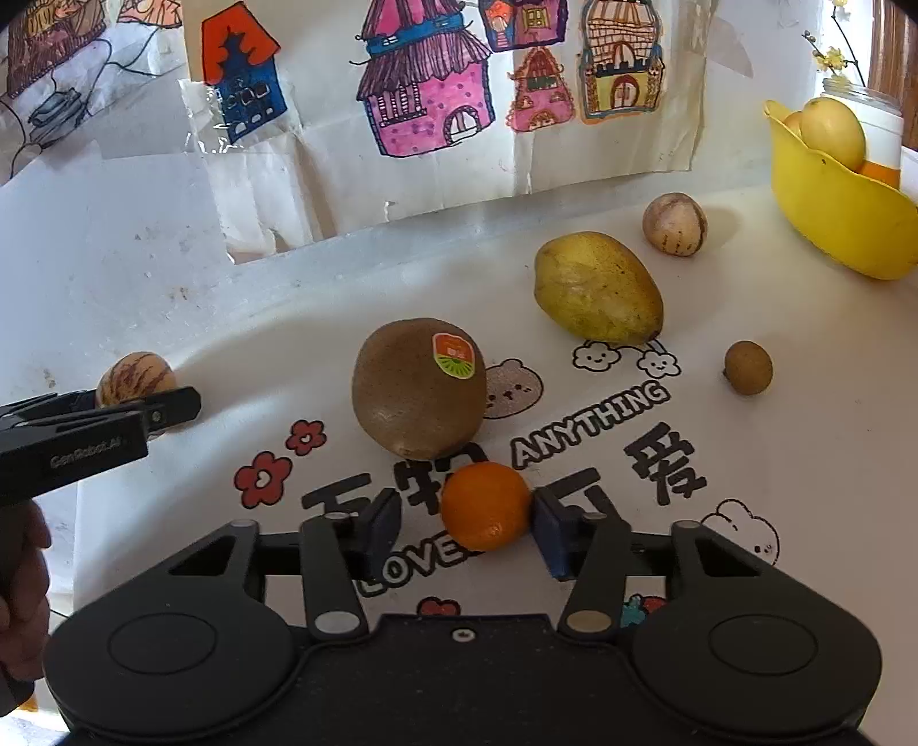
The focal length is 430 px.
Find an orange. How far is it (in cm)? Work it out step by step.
Pixel: (486, 501)
Edge pixels: (485, 462), (485, 550)
Apparent size = 550 − 462 = 88 px
Physical size ≈ 3.2 cm
Distance = focal length × physical size / apparent size = 430 × 3.2 / 88 = 15.6 cm
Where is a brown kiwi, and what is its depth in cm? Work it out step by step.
Pixel: (419, 387)
Edge pixels: (419, 318), (419, 459)
Apparent size = 459 − 318 = 141 px
Physical size ≈ 5.7 cm
Distance = focal length × physical size / apparent size = 430 × 5.7 / 141 = 17.4 cm
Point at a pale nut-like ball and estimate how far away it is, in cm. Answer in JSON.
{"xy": [674, 218], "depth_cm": 24.7}
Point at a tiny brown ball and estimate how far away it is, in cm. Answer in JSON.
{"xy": [747, 364], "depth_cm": 18.1}
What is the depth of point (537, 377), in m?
0.212
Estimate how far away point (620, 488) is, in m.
0.171
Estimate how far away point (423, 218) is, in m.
0.265
